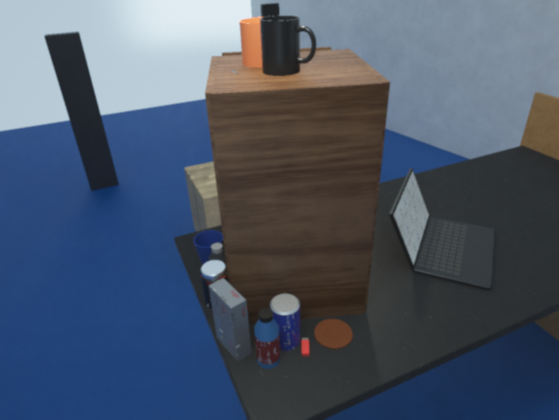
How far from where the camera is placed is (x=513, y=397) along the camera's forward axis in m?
1.738

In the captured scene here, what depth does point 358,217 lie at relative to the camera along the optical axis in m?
0.909

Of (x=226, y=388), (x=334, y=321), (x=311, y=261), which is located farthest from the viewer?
(x=226, y=388)

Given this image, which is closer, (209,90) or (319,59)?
(209,90)

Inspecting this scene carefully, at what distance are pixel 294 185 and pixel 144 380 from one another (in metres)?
1.438

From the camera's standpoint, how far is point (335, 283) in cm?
100.1

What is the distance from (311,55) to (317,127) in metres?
0.144

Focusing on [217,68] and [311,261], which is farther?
[311,261]

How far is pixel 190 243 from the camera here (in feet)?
4.404

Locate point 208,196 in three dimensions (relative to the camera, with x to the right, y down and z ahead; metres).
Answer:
(-0.391, -0.074, 2.315)

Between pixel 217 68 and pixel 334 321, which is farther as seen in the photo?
pixel 334 321

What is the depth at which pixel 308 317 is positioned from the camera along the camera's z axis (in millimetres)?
1051

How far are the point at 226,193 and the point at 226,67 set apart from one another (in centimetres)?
27.7

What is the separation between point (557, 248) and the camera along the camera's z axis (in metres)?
1.263

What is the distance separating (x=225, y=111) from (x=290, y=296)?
43.4 cm

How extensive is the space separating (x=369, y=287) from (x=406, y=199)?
0.294 m

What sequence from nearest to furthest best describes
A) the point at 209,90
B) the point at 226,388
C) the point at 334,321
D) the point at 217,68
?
the point at 209,90 < the point at 217,68 < the point at 334,321 < the point at 226,388

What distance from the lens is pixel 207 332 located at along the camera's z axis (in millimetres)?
2087

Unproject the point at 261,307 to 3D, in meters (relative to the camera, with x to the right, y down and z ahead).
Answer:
(-0.043, 0.235, 1.018)

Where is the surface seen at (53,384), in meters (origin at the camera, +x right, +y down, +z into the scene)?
(-0.997, 0.770, 1.862)

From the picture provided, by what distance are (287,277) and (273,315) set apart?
9.7 centimetres

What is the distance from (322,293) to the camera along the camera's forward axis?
3.327ft

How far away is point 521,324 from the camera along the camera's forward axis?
1.033m
